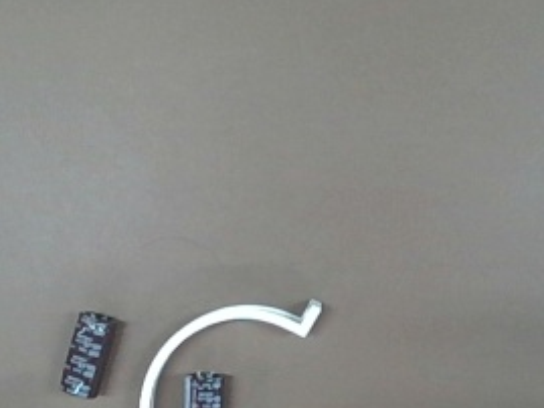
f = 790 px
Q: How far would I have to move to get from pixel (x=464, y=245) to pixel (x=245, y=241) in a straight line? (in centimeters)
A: 16.7 centimeters
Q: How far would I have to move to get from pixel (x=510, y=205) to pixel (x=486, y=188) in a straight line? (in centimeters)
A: 2.2 centimeters
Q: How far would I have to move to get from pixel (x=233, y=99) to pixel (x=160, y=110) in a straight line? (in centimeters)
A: 5.6 centimeters
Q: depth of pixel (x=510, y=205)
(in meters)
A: 0.605 meters
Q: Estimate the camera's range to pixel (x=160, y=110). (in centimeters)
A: 60.9 centimeters
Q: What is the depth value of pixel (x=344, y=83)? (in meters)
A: 0.610 meters
